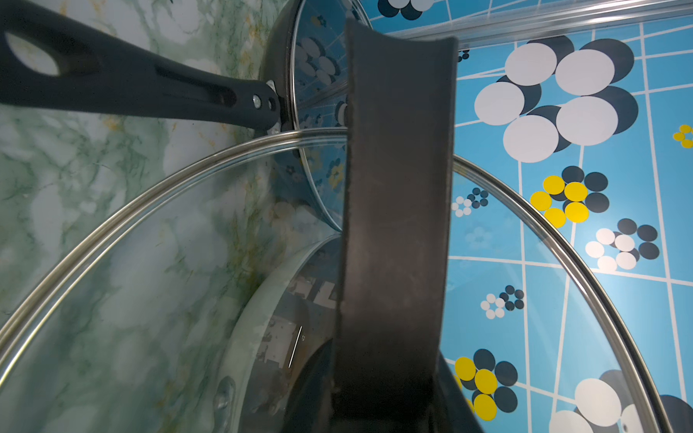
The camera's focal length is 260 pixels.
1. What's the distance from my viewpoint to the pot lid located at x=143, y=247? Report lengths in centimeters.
22.9
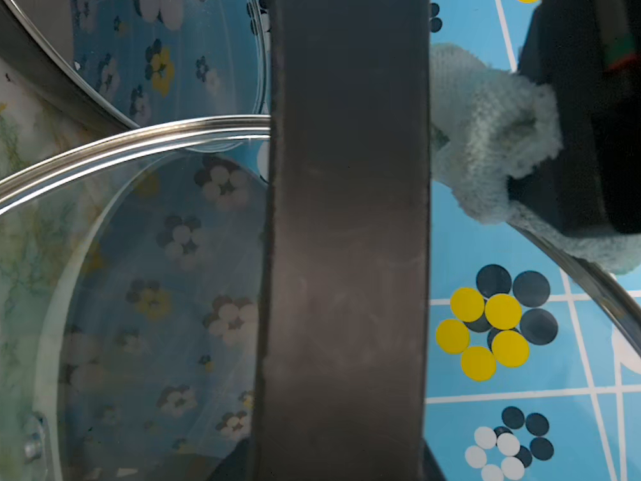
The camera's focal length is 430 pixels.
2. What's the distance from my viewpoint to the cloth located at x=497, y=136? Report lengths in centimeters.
11.7
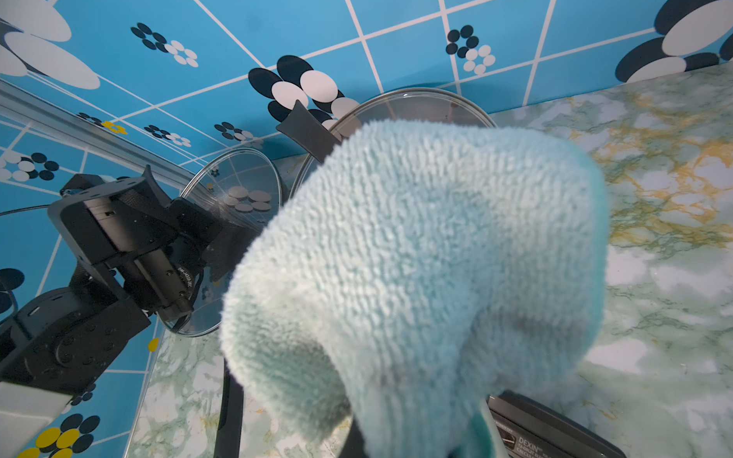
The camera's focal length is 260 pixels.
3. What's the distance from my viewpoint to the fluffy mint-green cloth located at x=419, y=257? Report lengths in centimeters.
5.5
